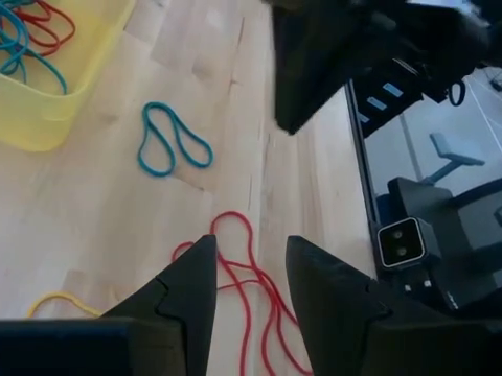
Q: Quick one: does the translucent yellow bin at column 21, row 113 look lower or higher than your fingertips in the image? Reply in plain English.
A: In the image, the translucent yellow bin at column 21, row 113 appears higher than the fingertips.
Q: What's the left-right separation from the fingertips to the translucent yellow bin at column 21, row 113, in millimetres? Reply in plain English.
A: To line the gripper up with the translucent yellow bin, it needs to move 126 millimetres to the left.
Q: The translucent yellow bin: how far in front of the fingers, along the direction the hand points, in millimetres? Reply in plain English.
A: Along the gripper's pointing direction, the translucent yellow bin lies ahead of the fingertips by 99 millimetres.
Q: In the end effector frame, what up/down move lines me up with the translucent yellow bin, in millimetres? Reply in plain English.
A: In the tool frame, the up-or-down offset from the tool line to the translucent yellow bin is 32 millimetres up.
